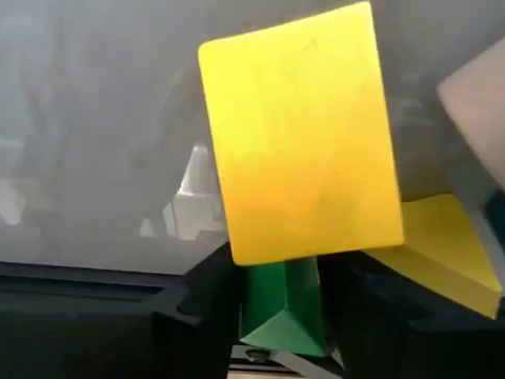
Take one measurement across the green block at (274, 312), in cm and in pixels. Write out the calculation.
Actual size ~ 2.0 cm
Opposite edges: (240, 318), (322, 306)
Size in pixels = sqrt((322 - 240)**2 + (318 - 306)**2) = 83 px
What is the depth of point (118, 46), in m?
0.07
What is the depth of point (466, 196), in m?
0.10
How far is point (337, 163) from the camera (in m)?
0.06
